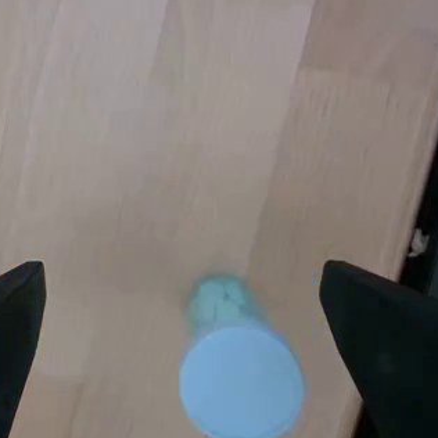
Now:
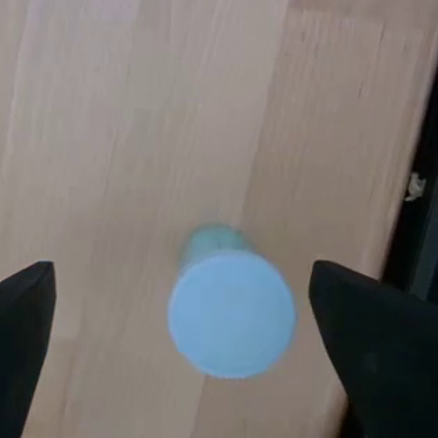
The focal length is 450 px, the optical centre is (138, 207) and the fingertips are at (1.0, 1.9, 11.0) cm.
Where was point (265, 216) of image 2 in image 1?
[271, 269]
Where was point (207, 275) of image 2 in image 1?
[217, 345]
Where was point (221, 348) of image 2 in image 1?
[231, 415]
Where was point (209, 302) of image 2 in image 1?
[220, 373]
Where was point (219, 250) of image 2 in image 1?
[226, 308]
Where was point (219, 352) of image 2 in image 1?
[229, 419]
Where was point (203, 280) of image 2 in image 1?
[213, 350]
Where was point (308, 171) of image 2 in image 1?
[314, 225]
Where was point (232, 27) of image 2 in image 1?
[244, 82]
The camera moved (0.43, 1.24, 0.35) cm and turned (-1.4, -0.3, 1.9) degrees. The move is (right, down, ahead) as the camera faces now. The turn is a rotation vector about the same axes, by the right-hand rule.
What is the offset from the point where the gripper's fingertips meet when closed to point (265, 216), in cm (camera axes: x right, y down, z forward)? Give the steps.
Same point in image 1: (271, 269)
Lens distortion: small
Without the rotation = (271, 269) rotated by (1.4, 0.3, -1.9) degrees = (275, 253)
Parallax in y = 253 - 216 = 37 px
Pixels from centre = 253 - 207 = 46 px
Depth = (focal length * move down - pixels from centre * move ahead) / parallax = (450 * 1.24 - 46 * 0.35) / 37 = (558 - 16.1) / 37 = 541.9 / 37 = 14.6 cm
Right of the camera = (x - centre x) * depth / focal length = (265 - 138) * 14.6 / 450 = 4.1 cm
Down from the camera = (y - centre y) * depth / focal length = (216 - 207) * 14.6 / 450 = 0.3 cm
From the fingertips = (right, down, depth) - fingertips = (4.1, 0.3, 14.6) - (1.0, 1.9, 11.0) = (3.1, -1.6, 3.6) cm
Would the fingertips close on that exact spot? no
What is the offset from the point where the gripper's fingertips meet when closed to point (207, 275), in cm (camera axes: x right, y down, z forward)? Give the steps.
Same point in image 1: (217, 345)
Lens distortion: small
Without the rotation = (217, 345) rotated by (1.4, 0.3, -1.9) degrees = (223, 330)
Parallax in y = 330 - 275 = 55 px
Pixels from centre = 330 - 207 = 123 px
Depth = (focal length * move down - pixels from centre * move ahead) / parallax = (450 * 1.24 - 123 * 0.35) / 55 = (558 - 43.05) / 55 = 514.95 / 55 = 9.4 cm
Right of the camera = (x - centre x) * depth / focal length = (207 - 138) * 9.4 / 450 = 1.4 cm
Down from the camera = (y - centre y) * depth / focal length = (275 - 207) * 9.4 / 450 = 1.4 cm
From the fingertips = (right, down, depth) - fingertips = (1.4, 1.4, 9.4) - (1.0, 1.9, 11.0) = (0.4, -0.5, -1.6) cm
Would the fingertips close on that exact spot? yes
